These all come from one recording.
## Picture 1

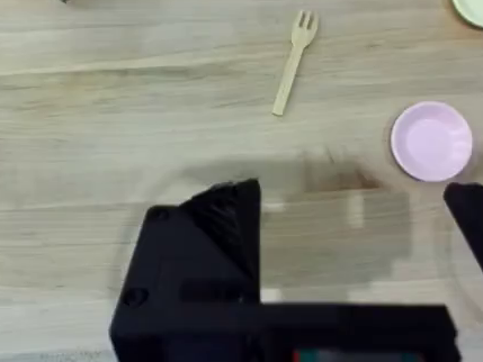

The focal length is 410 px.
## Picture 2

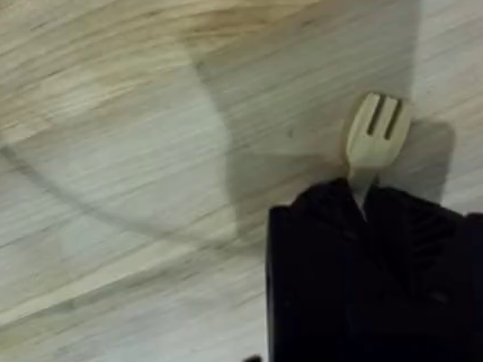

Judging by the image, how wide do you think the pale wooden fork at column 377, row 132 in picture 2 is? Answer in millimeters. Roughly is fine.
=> 27 mm
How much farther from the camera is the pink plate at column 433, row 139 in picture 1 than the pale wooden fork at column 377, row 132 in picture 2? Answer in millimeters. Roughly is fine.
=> 204 mm
